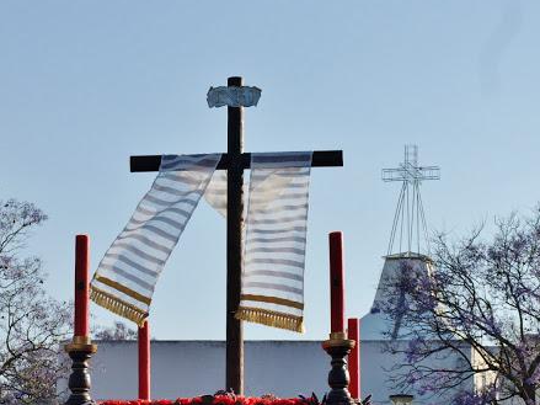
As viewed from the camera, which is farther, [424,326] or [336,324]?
[424,326]

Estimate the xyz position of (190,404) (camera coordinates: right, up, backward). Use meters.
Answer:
(-0.38, -0.96, -7.17)

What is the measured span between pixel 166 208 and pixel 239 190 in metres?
0.41

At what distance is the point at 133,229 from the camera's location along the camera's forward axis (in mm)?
8148

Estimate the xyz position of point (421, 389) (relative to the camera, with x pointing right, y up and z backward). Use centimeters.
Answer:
(340, -420, -3378)

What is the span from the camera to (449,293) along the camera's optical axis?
104 ft

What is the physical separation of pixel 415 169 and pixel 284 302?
42.3 meters

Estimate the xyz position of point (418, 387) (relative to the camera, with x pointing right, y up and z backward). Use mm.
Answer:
(3742, -4641, -37829)

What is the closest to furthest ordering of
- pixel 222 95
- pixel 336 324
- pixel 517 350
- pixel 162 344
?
pixel 336 324
pixel 222 95
pixel 517 350
pixel 162 344

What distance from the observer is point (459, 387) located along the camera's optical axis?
37706 millimetres

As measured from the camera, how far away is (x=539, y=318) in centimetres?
3063

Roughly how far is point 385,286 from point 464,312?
516cm

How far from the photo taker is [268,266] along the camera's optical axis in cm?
797

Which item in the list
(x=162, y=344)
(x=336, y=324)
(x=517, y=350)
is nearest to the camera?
(x=336, y=324)

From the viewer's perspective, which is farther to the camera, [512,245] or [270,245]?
[512,245]

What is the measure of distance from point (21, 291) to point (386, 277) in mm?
9123

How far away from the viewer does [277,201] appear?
26.7ft

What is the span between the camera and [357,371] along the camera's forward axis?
844 cm

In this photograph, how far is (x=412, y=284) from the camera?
3243cm

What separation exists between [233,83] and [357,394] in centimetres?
189

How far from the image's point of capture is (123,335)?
55442 mm

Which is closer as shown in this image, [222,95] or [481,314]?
[222,95]

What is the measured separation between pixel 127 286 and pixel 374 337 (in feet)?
118
